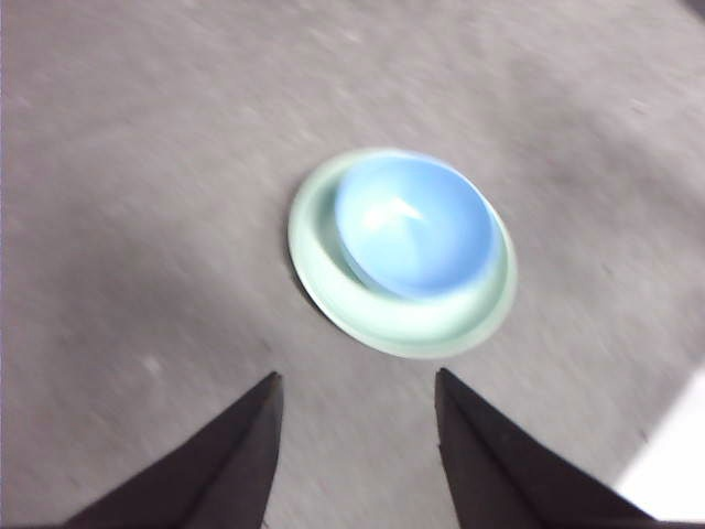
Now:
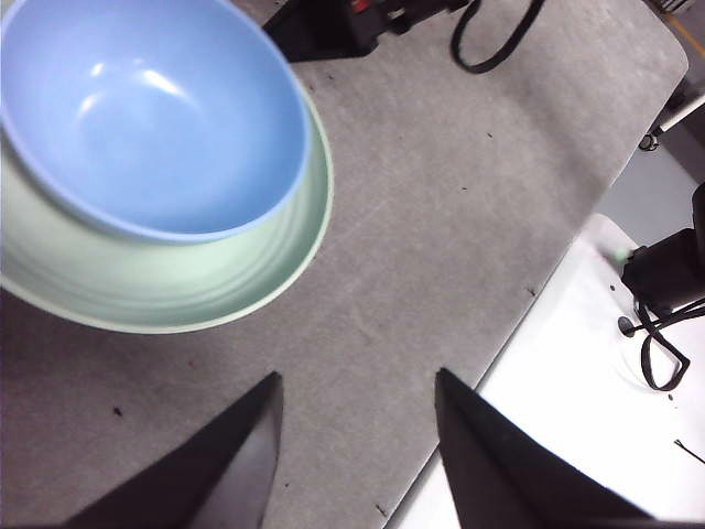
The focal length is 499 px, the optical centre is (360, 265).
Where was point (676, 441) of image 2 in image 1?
out of view
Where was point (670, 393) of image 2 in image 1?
out of view
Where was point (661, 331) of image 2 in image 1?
out of view
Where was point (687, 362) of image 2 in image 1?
out of view
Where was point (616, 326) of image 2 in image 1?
out of view
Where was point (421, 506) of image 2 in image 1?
out of view
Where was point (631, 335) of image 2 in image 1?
out of view
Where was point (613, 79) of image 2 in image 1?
out of view
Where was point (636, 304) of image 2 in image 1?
out of view
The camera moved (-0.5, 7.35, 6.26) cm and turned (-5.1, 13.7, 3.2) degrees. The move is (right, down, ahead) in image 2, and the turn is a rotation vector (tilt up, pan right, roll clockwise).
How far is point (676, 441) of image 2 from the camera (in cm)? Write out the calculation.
Match in image 1: out of view, so can't triangulate
Depth ≈ 43.1 cm
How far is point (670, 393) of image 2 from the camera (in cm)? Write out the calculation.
Match in image 1: out of view, so can't triangulate
Depth ≈ 44.9 cm
